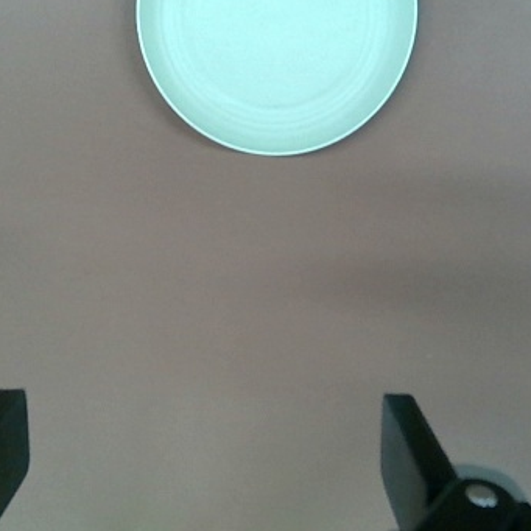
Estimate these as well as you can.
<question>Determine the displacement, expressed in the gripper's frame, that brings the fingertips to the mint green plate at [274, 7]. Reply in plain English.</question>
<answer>Measured from the fingertips in the gripper frame, the mint green plate at [274, 7] lies 3.5 cm to the right, 17.0 cm up and 35.9 cm forward.</answer>
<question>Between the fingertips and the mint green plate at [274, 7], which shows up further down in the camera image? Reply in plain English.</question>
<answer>In the camera image, the fingertips appear further down.</answer>
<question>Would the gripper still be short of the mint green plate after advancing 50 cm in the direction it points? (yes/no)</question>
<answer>No</answer>
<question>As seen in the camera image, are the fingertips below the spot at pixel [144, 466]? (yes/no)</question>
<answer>No.</answer>
